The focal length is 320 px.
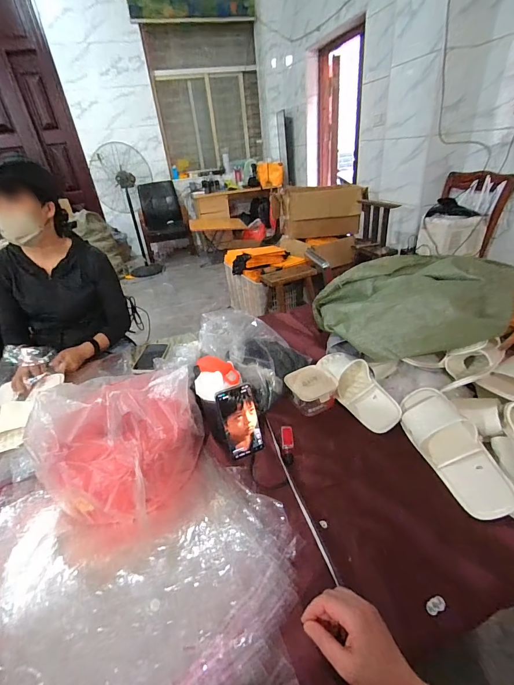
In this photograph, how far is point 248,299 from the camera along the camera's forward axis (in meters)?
2.896

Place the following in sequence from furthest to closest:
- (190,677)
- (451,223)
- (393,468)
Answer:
(451,223), (393,468), (190,677)

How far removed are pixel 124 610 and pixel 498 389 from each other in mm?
885

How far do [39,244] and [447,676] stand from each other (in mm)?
1367

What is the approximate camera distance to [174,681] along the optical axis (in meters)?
0.393

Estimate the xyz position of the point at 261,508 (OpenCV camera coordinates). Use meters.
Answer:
(0.008, 0.298, 0.581)

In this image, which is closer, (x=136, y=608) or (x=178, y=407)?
(x=136, y=608)

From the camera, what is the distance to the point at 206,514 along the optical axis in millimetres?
563

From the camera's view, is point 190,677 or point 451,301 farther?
point 451,301

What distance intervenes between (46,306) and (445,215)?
245.4 cm

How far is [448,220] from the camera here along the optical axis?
223.2 centimetres

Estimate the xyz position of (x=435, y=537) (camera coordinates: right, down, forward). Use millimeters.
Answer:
(293, 320, 530)

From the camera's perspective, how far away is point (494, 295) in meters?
0.795

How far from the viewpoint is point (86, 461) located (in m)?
0.553

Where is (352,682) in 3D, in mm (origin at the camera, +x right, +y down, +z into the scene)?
(110, 393, 374)

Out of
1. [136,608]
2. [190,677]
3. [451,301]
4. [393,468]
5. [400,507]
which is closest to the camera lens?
[190,677]

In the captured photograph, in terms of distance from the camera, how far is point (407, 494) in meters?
0.605

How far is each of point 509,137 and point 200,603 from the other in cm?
281.0

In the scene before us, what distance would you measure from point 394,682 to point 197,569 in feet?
0.897

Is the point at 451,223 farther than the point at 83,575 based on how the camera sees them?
Yes

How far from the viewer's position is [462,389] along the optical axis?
85.1 centimetres

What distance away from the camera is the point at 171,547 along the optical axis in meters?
0.509

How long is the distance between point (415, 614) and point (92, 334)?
1.262 m
